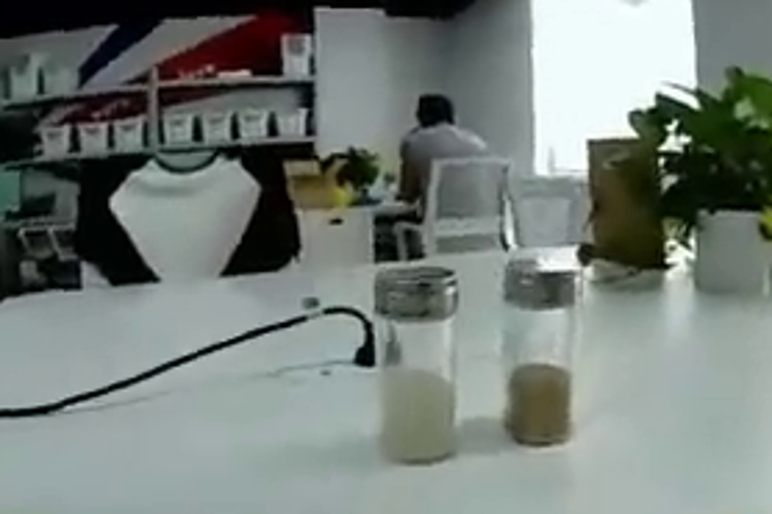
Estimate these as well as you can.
camera to the seasoning bottle at 415,295 distance pls
Report lengths in mm. Leave out the unit.

350

What's the minimum gripper opening that fits around the seasoning bottle at 415,295, in mm? Leave out the unit.

45

Let me know the length of the seasoning bottle at 415,295. Report lengths in mm. Leave out the unit.

126

The seasoning bottle at 415,295 from the potted plant at 748,170, distance, in mm? Leave out the unit.

707

How far away from the viewer does the potted plant at 748,170 sit, in mm? Leave out the unit.

775

